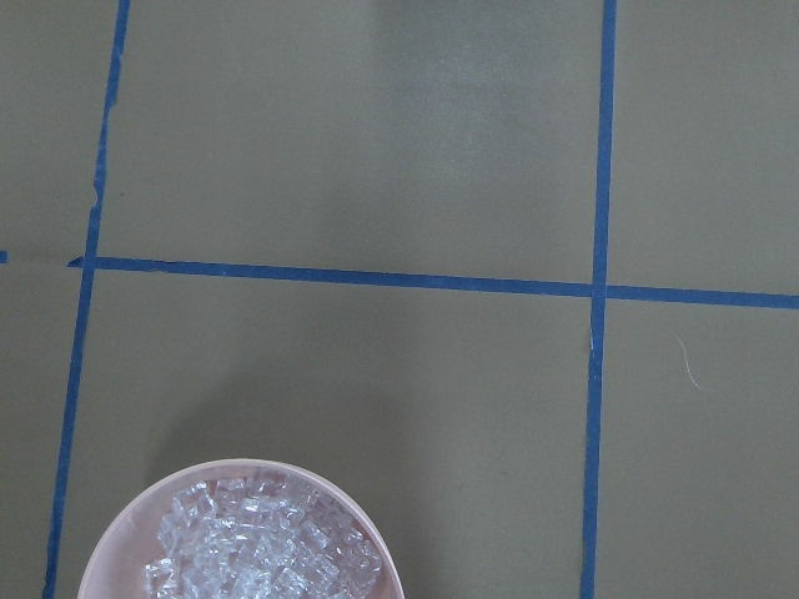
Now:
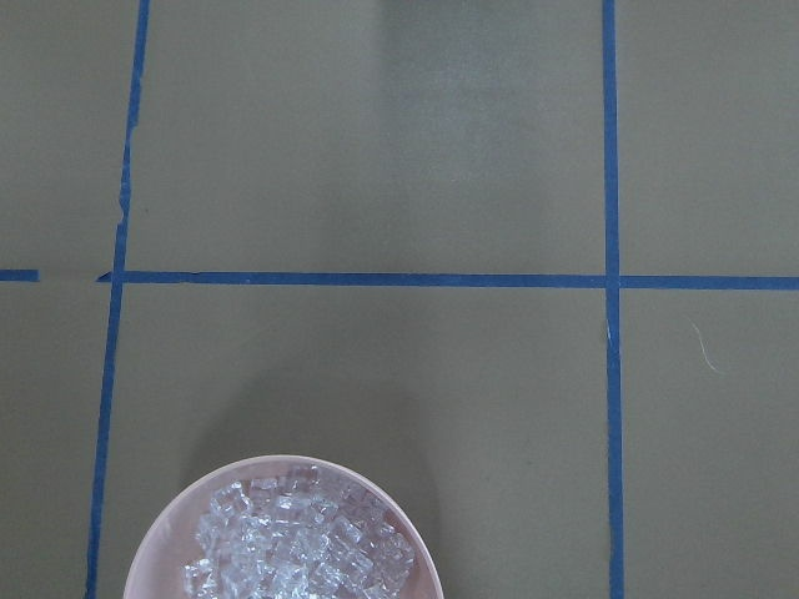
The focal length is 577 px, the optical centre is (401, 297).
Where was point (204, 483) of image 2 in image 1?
[165, 484]
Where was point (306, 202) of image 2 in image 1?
[288, 194]
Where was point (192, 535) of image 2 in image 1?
[154, 535]
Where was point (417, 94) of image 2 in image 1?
[408, 86]
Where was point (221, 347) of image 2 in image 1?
[194, 340]
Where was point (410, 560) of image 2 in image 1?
[377, 569]
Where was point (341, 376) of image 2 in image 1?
[316, 375]
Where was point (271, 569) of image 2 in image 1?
[234, 573]
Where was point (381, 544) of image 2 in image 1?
[348, 551]
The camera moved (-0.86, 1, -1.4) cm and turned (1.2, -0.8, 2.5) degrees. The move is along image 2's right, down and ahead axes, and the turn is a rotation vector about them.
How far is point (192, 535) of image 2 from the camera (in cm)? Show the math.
Same point in image 1: (154, 535)
Lens distortion: small
With the camera's turn undone = (154, 535) rotated by (-1.2, 0.8, -2.5) degrees = (172, 558)
Disparity in y = 558 - 535 = 23 px
Pixels from centre = 558 - 297 = 261 px
Depth = (focal length * move down - pixels from centre * move ahead) / disparity = (577 * 1 - 261 * (-1.4)) / 23 = (577 - (-365.4)) / 23 = 942.4 / 23 = 41.0 cm
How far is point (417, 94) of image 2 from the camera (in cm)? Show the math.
Same point in image 1: (408, 86)
Lens distortion: small
With the camera's turn undone = (408, 86) rotated by (-1.2, 0.8, -2.5) degrees = (407, 99)
Disparity in x = 407 - 417 = -10 px
Pixels from centre = 407 - 401 = 6 px
Depth = (focal length * move right - pixels from centre * move ahead) / disparity = (577 * (-0.86) - 6 * (-1.4)) / (-10) = (-496.22 - (-8.4)) / (-10) = -487.82 / (-10) = 48.8 cm
